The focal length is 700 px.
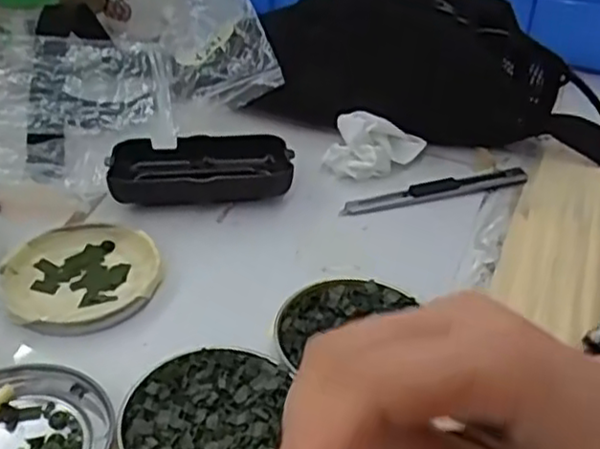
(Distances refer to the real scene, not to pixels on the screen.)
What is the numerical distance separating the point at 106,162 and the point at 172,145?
52 mm

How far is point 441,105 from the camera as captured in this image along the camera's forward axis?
0.519m

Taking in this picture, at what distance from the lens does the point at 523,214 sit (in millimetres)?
435

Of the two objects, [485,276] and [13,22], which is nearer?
[485,276]

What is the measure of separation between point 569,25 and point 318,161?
0.994 feet

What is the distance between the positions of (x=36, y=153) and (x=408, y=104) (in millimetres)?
270

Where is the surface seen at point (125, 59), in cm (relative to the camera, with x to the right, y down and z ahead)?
(-12.9, -12.3, 52.5)

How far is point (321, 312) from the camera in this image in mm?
354

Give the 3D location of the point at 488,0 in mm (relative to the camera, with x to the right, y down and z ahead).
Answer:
(140, -166, 517)

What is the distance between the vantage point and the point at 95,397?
12.39 inches

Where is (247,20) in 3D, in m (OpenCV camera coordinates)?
(-0.039, -0.151, 0.519)

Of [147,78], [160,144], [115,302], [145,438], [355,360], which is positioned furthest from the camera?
[147,78]

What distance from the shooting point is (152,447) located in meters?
0.292

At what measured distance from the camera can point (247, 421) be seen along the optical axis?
0.992 ft

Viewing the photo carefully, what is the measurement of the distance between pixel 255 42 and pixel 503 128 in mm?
193

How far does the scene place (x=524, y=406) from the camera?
0.181 m

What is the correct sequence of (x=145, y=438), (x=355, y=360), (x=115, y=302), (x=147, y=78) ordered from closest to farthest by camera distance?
(x=355, y=360) < (x=145, y=438) < (x=115, y=302) < (x=147, y=78)

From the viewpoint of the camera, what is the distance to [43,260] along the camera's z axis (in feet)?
1.280

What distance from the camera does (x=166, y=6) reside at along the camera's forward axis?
0.609 m

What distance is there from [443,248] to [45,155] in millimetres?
265

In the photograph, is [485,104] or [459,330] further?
[485,104]

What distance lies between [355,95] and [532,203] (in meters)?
0.185

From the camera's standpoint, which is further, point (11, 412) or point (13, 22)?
point (13, 22)
